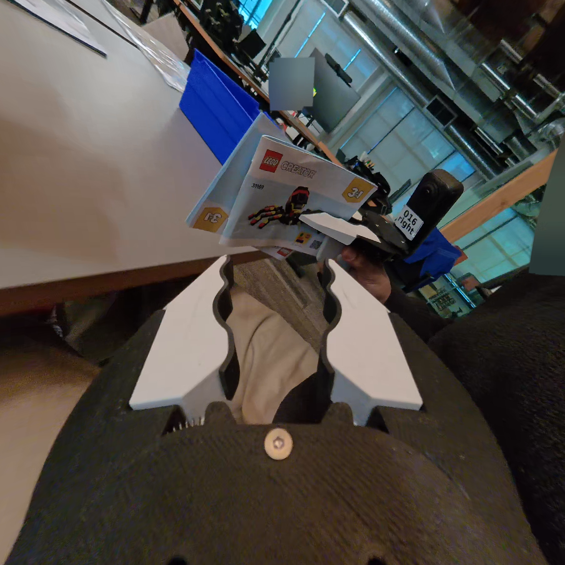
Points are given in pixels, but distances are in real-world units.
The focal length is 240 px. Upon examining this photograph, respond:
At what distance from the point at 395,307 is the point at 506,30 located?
528.9cm

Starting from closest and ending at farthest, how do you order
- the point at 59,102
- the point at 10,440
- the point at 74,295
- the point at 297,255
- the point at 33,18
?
the point at 10,440 → the point at 74,295 → the point at 59,102 → the point at 33,18 → the point at 297,255

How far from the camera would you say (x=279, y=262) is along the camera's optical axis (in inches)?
79.72

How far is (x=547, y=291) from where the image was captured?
0.230 metres

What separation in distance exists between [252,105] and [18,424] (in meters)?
0.719

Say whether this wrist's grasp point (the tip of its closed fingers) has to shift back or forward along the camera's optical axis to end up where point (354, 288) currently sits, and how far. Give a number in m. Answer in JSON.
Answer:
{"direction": "back", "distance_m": 0.047}

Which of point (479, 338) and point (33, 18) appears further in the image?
point (33, 18)

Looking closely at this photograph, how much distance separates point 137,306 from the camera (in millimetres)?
515

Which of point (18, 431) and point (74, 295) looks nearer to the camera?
point (18, 431)

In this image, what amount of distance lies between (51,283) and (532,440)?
329mm

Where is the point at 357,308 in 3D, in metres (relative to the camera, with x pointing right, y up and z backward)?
(0.030, -0.010, -0.094)

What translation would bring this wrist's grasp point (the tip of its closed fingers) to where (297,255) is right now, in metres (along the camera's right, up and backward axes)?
(0.131, 0.228, -1.983)

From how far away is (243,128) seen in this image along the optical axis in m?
0.422

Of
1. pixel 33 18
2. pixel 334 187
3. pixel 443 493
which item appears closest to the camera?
pixel 443 493

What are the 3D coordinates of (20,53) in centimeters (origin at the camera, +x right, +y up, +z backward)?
(-28.8, 25.1, -26.0)

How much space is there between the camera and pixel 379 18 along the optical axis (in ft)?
14.294

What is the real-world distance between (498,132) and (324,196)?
18.473 ft

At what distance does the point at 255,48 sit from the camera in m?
3.311

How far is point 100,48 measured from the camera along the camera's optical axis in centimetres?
39.4

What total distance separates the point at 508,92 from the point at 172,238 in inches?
194.91

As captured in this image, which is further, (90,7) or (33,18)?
(90,7)

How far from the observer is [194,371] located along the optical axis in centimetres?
6.9

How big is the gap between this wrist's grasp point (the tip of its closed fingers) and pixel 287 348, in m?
0.231

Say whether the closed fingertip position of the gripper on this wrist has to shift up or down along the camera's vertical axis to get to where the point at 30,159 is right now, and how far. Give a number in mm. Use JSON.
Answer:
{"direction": "up", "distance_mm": 86}

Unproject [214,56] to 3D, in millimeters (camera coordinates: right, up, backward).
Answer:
(-609, 2017, -2120)

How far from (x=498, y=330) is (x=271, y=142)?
0.266 m

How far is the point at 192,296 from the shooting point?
10.0 centimetres
